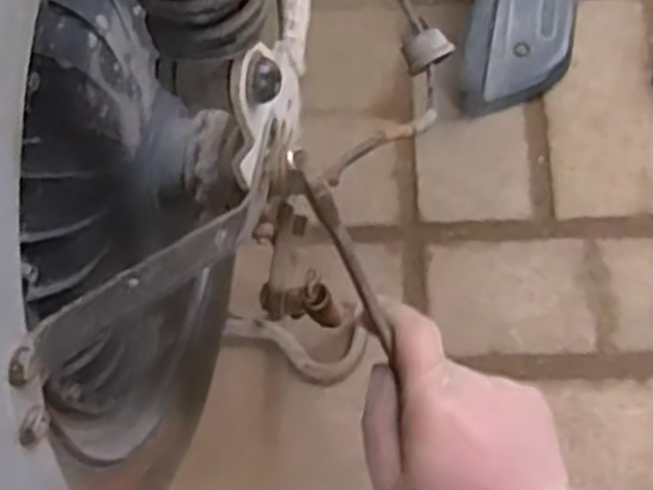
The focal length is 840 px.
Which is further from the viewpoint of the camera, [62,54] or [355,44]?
[355,44]

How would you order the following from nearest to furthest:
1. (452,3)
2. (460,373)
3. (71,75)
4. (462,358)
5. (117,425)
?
(71,75) → (460,373) → (117,425) → (462,358) → (452,3)

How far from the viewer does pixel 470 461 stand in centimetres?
36.5

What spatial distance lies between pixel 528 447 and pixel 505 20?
14.55 inches

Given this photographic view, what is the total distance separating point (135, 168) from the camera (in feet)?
1.183

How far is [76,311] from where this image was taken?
0.277 meters

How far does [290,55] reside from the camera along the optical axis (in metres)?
0.391

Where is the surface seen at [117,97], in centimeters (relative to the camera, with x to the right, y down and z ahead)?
(-8.3, -5.9, 33.9)

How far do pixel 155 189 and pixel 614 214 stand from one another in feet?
1.183

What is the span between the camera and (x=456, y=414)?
370mm

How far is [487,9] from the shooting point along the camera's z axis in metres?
0.597

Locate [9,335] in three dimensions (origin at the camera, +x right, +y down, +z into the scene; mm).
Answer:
(-86, 24, 240)

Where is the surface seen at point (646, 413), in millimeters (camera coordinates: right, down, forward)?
(214, 112, 561)

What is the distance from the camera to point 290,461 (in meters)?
0.579

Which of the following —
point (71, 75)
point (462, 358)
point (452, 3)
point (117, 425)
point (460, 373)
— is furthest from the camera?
point (452, 3)

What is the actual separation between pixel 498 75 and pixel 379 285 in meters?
0.183

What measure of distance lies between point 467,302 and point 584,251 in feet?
0.300

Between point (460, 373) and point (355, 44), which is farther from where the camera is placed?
point (355, 44)

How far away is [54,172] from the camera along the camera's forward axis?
1.017 feet

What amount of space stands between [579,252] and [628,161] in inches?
3.25

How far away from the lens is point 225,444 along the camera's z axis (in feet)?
1.904

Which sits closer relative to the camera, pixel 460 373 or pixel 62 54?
pixel 62 54

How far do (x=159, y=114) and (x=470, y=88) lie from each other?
0.953 feet
